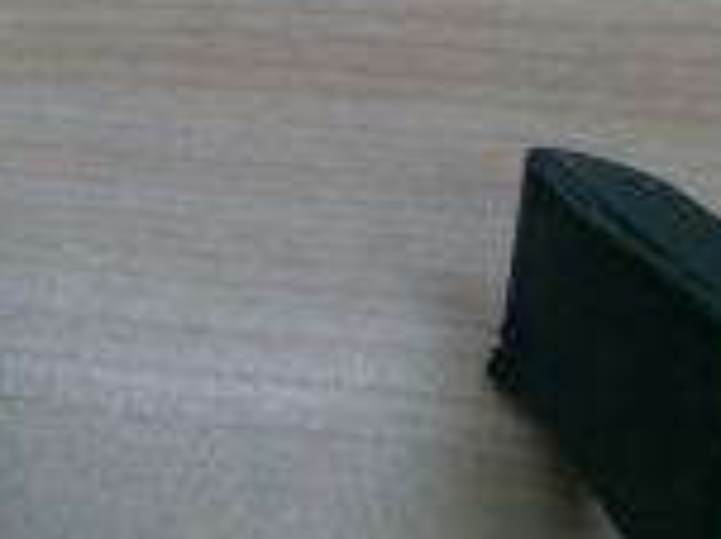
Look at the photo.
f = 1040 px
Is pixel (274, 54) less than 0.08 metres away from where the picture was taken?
Nope
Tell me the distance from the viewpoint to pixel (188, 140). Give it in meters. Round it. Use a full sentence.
The distance between the camera and pixel (188, 140) comes out to 0.12 metres.
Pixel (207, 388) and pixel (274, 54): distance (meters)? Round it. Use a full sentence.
Going straight from pixel (207, 388) to pixel (274, 54) covers 0.04 metres.
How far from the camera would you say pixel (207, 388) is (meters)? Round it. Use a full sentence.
The camera is separated from pixel (207, 388) by 0.11 metres.
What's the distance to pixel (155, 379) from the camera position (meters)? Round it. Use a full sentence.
The distance between the lens and pixel (155, 379) is 0.11 metres.
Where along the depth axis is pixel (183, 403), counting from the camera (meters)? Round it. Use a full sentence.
From the lens, pixel (183, 403) is about 0.11 metres away.
